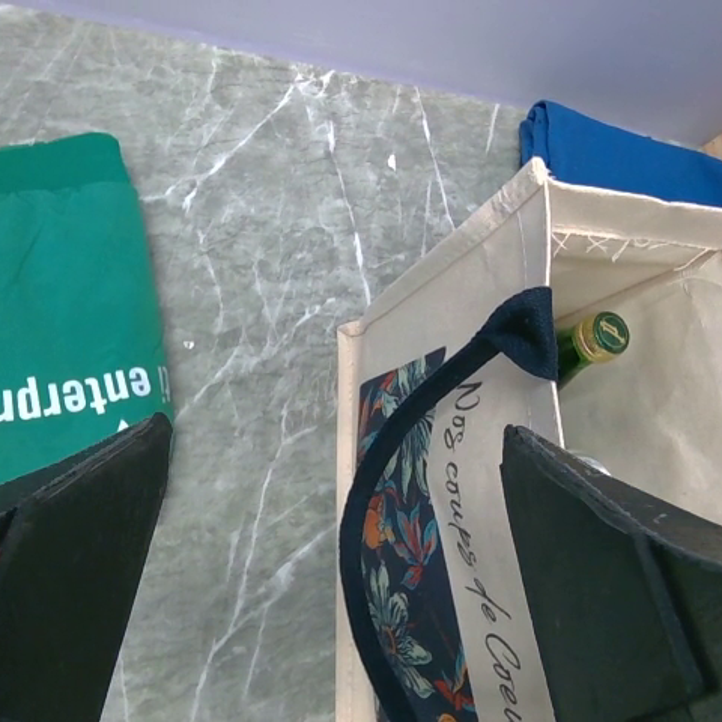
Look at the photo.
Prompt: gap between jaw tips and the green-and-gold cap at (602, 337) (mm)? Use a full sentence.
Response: The gap between the jaw tips and the green-and-gold cap at (602, 337) is about 229 millimeters.

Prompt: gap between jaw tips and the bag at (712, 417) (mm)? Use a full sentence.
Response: The gap between the jaw tips and the bag at (712, 417) is about 258 millimeters.

